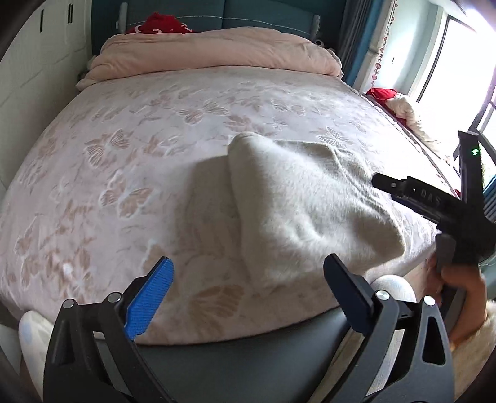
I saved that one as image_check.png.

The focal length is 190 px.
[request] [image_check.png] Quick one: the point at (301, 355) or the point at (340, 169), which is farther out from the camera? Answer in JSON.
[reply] {"estimate": "point at (340, 169)"}
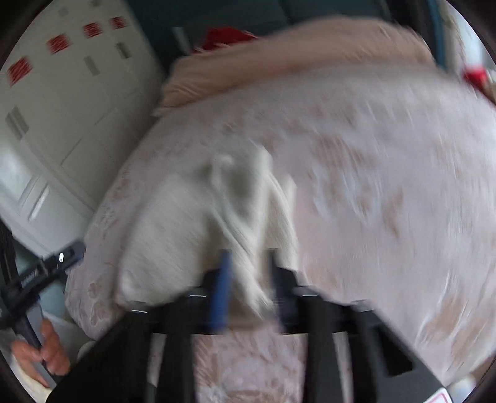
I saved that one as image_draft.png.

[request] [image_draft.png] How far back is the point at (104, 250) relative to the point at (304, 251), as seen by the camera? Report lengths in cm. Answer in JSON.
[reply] {"estimate_cm": 14.1}
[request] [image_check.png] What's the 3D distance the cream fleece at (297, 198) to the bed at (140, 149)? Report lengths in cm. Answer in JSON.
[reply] {"estimate_cm": 31.7}
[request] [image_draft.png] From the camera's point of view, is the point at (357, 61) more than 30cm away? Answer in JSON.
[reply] {"estimate": true}
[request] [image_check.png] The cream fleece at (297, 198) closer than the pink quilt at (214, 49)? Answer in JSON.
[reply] {"estimate": true}
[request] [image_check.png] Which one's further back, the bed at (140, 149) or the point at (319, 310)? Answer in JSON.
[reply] {"estimate": "bed at (140, 149)"}
